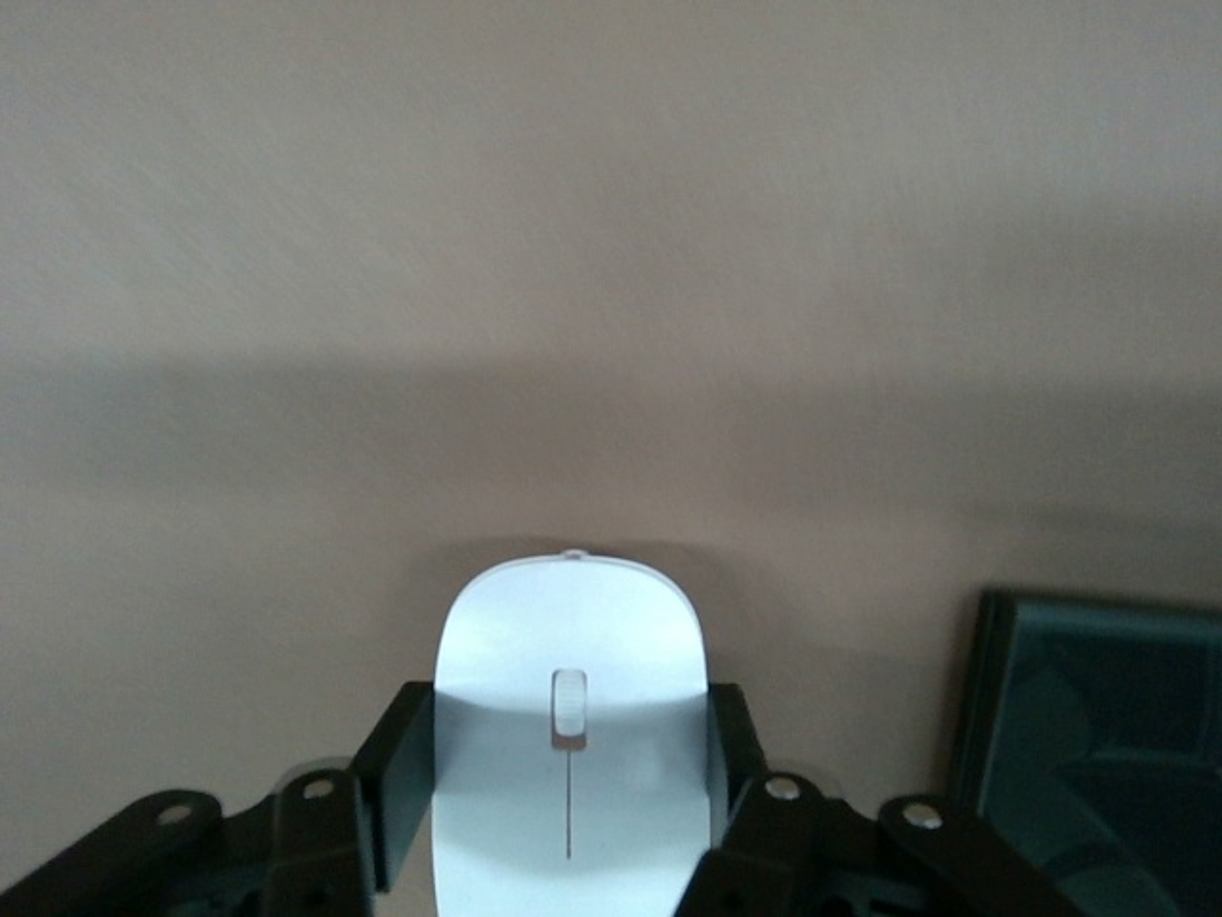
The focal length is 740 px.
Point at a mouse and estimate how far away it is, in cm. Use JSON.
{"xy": [569, 686], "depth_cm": 14.4}
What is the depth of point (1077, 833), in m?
0.167
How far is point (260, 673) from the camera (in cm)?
17.8
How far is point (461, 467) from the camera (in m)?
0.168
